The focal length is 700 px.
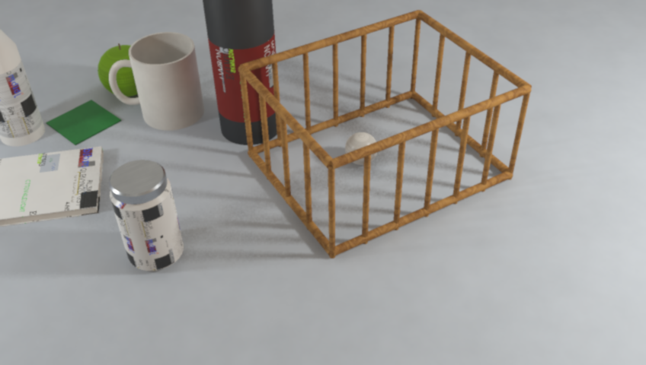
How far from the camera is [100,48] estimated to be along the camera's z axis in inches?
47.23

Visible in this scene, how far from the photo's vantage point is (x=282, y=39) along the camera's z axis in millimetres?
1212

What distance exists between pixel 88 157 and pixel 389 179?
1.347 feet

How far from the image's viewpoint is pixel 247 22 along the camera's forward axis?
2.841 ft

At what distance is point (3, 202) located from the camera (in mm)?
891

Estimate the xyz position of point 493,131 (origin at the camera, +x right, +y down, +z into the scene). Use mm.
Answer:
(205, -62, 844)

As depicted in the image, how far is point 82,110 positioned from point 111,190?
0.36 meters

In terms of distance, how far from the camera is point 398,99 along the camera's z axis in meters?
1.05

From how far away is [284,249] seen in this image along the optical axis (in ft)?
2.75

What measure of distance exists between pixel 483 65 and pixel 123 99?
0.57 m

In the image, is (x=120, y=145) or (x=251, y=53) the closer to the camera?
(x=251, y=53)

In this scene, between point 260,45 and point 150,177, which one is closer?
point 150,177

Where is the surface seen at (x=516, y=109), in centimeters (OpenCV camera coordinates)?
(28.8, -10.9, 104.4)

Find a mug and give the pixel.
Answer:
(164, 84)

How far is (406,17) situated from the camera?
96.5 cm

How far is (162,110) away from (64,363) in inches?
15.77

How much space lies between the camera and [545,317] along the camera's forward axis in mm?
756

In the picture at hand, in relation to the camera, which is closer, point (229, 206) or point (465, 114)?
point (465, 114)
